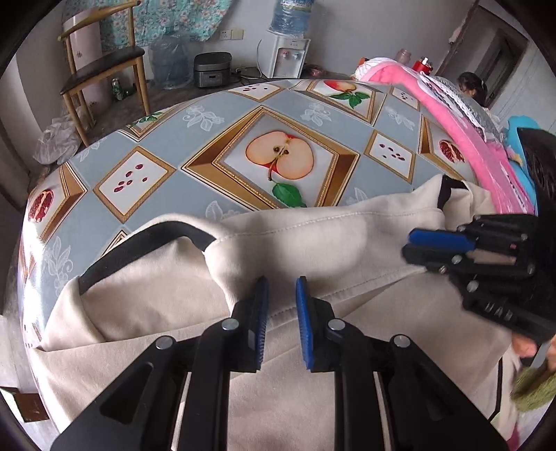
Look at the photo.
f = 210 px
Judging from the image, how far is point 106,138 from point 222,122 (centimeters)? Answer: They're about 14.9 cm apart.
Compared to point 183,170, how much farther from the lens is point 222,122 (centimeters)? Answer: Just about 3.5 cm.
What's the z-distance of point 173,262 from the camera (centimeters)? Answer: That's 12.2 cm.
Ranking point 133,288 and point 106,138 by distance from the camera, which comes out farther? Answer: It's point 106,138.
What depth would a depth sensor at the camera report for point 385,124 (centimeters)? Answer: About 25.3 cm.
Could you estimate how far point 404,221 is from the camera (centimeters)? Answer: 14.8 cm from the camera.
Please estimate how far point 173,262 lies from point 404,221. Use centimeters. Answer: About 17.0 cm, straight-line.
Can you measure point 133,288 to point 183,170 (centimeters)? Answer: It's about 11.0 cm.
